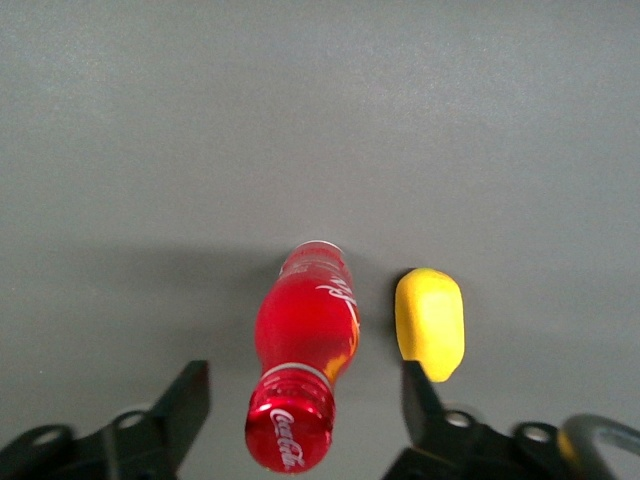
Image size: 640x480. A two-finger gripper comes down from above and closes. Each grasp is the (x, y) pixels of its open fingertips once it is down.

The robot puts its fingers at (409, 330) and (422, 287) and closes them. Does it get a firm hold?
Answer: No

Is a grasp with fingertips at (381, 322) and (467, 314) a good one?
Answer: Yes

